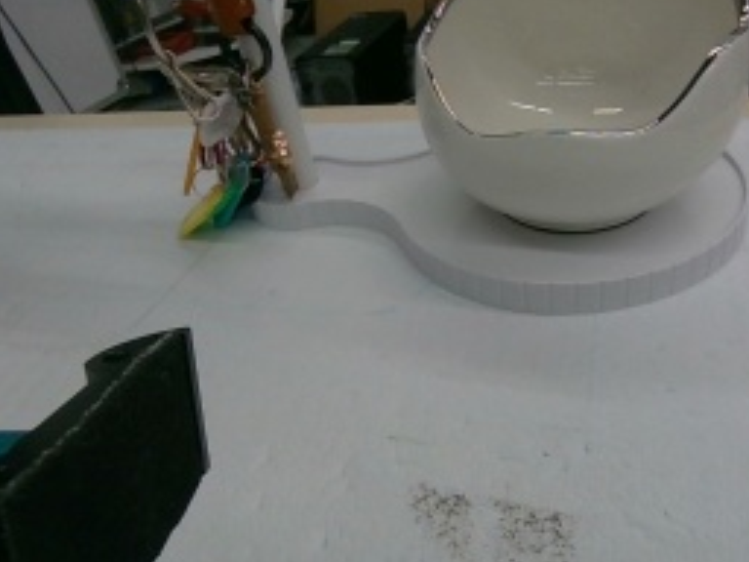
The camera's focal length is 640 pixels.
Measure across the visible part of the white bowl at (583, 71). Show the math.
Actual size ~ 12.1 cm
Edges: (419, 103), (741, 103)
Size in the image = 741 - 419 = 322 px
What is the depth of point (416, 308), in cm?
27.4
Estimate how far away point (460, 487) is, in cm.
20.1
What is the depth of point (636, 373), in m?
0.229
